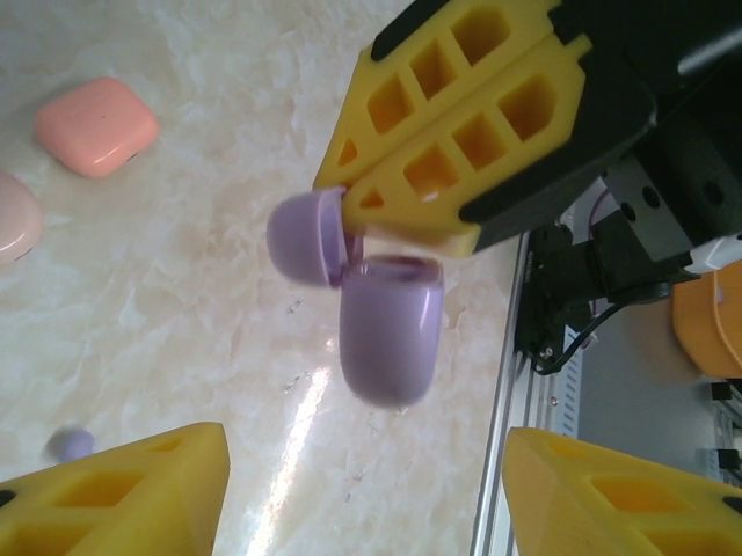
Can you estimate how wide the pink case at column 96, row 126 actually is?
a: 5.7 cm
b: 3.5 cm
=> a
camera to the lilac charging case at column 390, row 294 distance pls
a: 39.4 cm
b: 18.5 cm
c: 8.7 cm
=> c
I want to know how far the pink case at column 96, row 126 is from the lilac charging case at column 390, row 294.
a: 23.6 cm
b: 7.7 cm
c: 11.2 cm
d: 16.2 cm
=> a
